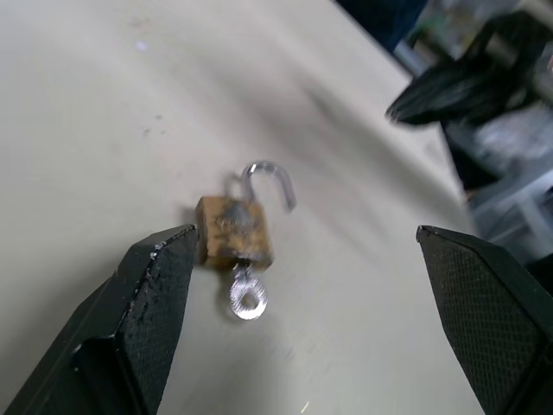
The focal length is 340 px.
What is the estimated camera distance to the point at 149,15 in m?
0.161

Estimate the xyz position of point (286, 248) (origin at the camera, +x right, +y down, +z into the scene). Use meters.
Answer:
(0.004, 0.015, 0.130)

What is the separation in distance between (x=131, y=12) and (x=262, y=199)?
106 millimetres

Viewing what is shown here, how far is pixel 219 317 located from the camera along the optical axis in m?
0.097

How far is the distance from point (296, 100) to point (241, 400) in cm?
17.0

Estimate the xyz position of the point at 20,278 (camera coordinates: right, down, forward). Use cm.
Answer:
(-5.4, 1.5, 7.2)

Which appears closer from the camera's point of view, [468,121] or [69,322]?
[69,322]

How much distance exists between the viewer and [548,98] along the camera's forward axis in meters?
0.174

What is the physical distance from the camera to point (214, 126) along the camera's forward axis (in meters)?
0.145

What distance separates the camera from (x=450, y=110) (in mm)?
169

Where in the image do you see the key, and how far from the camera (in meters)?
[246, 295], 0.108 meters

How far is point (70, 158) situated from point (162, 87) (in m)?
0.056

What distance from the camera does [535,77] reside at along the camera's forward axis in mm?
175

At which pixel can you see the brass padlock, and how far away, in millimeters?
(234, 232), 114 millimeters

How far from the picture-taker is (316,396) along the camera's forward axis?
0.102 meters

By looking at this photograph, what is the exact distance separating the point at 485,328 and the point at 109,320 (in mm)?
73

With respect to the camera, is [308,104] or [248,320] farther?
[308,104]

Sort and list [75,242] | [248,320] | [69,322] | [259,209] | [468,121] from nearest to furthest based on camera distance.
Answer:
[69,322], [75,242], [248,320], [259,209], [468,121]

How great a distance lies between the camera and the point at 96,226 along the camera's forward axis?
0.291 feet
